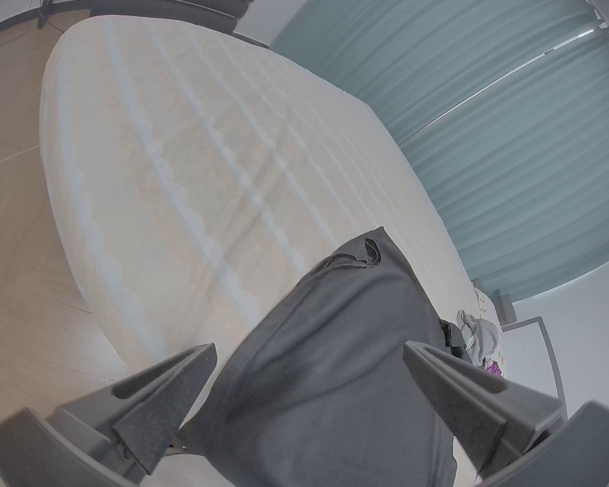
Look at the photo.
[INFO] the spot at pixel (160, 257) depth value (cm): 13.5
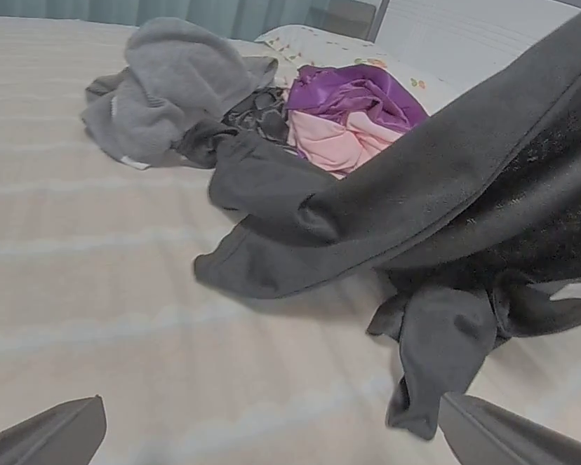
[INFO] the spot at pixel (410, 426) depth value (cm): 19.3
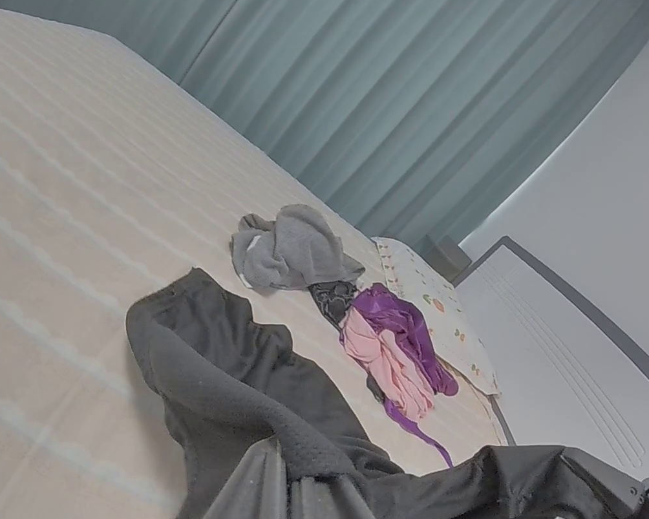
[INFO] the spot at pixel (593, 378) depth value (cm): 74.8
